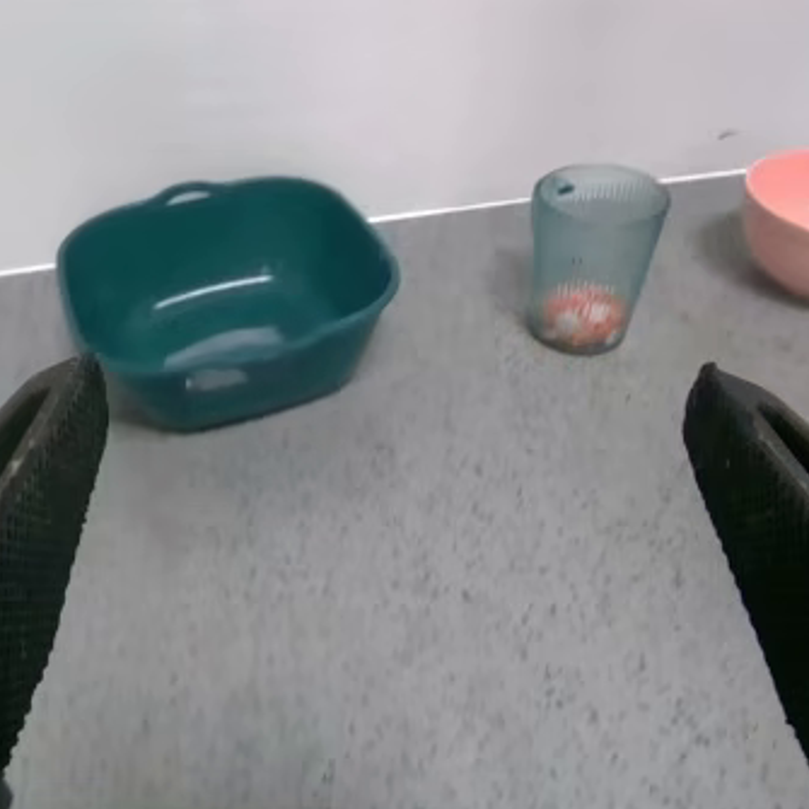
(1) Sanity check: how long is the cup really?
[A] 6.8 cm
[B] 13.1 cm
[C] 3.5 cm
[D] 1.8 cm
Solution: [B]
(2) i wonder if the cup is wider than 10 cm
[A] Yes
[B] No
Solution: [B]
(3) Of the cup and the tub, which is a longer way from the camera?
[A] the cup
[B] the tub
Solution: [B]
